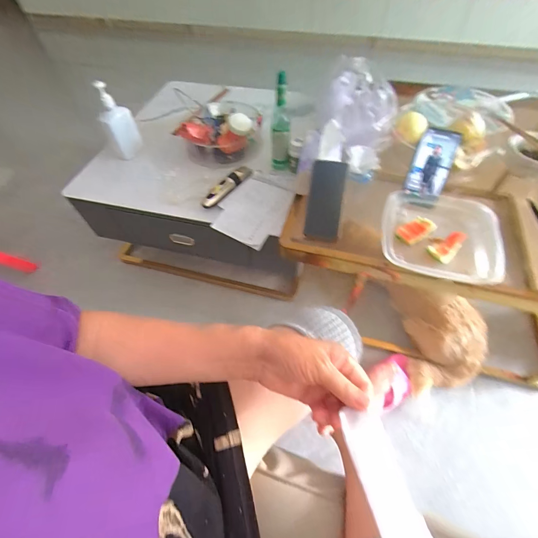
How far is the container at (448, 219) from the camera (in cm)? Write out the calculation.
Endpoints: (381, 228), (504, 247)
Physical size ≈ 25.3 cm
Size in the image = √((504 − 381)² + (247 − 228)²) = 124 px
Focal length ≈ 280 px
Depth = focal length × physical size / size in the image = 280 × 25.3 / 124 = 57.1 cm
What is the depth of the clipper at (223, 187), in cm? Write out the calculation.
Endpoints: (202, 206), (247, 167)
Physical size ≈ 16.1 cm
Size in the image = √((247 − 202)² + (206 − 167)²) = 60 px
Depth = focal length × physical size / size in the image = 280 × 16.1 / 60 = 75.1 cm
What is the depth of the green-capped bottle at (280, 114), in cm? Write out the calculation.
Endpoints: (281, 71), (280, 170)
Physical size ≈ 25.8 cm
Size in the image = √((281 − 280)² + (170 − 71)²) = 99 px
Depth = focal length × physical size / size in the image = 280 × 25.8 / 99 = 73.0 cm
